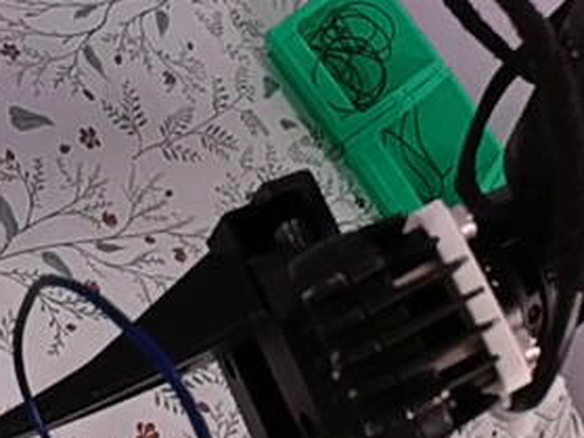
Operator: Give me the direct distance from the point at [47, 426] to the point at [465, 235].
A. 12.1 cm B. 5.9 cm C. 8.4 cm D. 4.1 cm
Robot: A. 12.1 cm
Operator: Determine whether the point at [47, 348] is positioned at a distance of less than 30 cm from the camera.
A. No B. Yes
Robot: A. No
Operator: Give the 3D distance separating the point at [321, 34] and the point at [168, 309].
A. 106.9 cm B. 28.7 cm C. 206.2 cm D. 55.4 cm
Robot: D. 55.4 cm
Operator: depth from camera for the point at [541, 436]
A. 70.9 cm B. 44.3 cm
Robot: A. 70.9 cm
